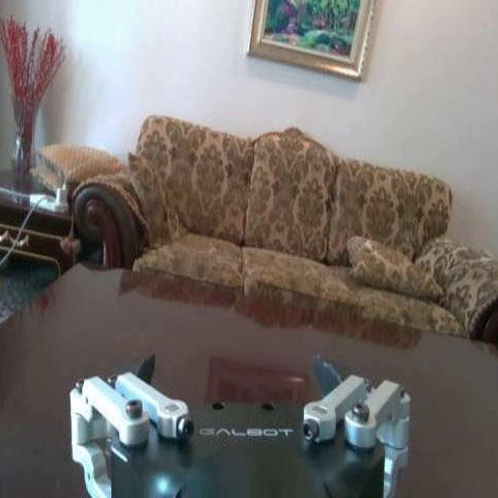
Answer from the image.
Tell me the width of the loose cushion in the real world.
[a] 0.7 feet [b] 1.3 feet
[a] 0.7 feet
Need depth of the patterned three-seat sofa from the camera.
[a] 7.1 feet [b] 3.7 feet [c] 1.9 feet [d] 1.0 feet
[a] 7.1 feet
quick check: the loose cushion or the gold-framed painting closer to cam?
[a] the gold-framed painting [b] the loose cushion
[b] the loose cushion
which of the side table and the inset square does the camera see from farther away
[a] the inset square [b] the side table
[b] the side table
